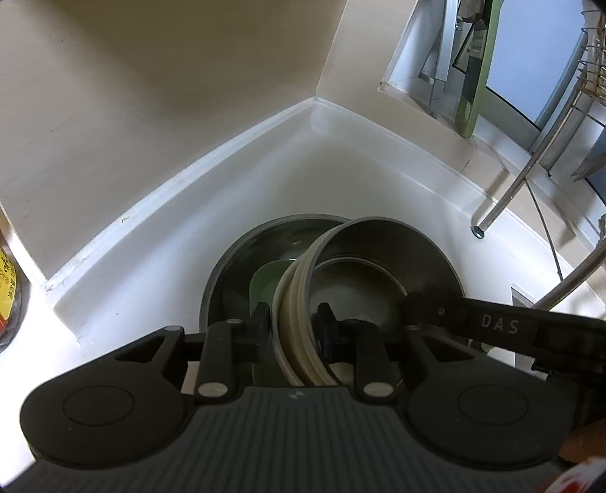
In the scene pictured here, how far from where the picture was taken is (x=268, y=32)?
0.743 feet

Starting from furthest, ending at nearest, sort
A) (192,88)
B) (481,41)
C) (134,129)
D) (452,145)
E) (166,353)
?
(452,145) > (481,41) > (192,88) > (134,129) > (166,353)

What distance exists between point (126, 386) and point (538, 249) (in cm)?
63.3

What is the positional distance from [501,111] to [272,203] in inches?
19.99

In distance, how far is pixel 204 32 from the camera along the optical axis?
15.9cm

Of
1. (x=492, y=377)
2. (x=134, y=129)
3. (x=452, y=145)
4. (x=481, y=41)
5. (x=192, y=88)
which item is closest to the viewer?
(x=492, y=377)

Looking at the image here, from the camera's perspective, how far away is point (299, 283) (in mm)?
132

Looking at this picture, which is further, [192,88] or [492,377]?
[192,88]

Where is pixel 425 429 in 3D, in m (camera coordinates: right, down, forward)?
(0.027, 0.039, 0.043)

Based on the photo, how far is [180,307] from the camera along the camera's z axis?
0.724 feet

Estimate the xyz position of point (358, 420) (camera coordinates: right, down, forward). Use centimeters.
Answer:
(1.4, 3.8, 5.0)

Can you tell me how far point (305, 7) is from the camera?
0.819 feet

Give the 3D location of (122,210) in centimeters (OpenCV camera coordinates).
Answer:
(-13.2, -2.2, 18.9)

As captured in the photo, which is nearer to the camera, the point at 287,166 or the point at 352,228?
the point at 352,228

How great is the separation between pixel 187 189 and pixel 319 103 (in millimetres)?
312

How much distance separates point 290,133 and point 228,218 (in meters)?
0.19

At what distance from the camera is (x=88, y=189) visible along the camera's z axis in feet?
0.48

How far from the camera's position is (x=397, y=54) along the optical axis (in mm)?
385

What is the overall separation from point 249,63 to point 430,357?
27.6 cm

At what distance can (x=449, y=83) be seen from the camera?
0.42 metres

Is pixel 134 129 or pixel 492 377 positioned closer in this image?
pixel 492 377

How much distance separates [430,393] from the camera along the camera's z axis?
54mm

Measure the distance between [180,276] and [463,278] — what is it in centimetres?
35.1
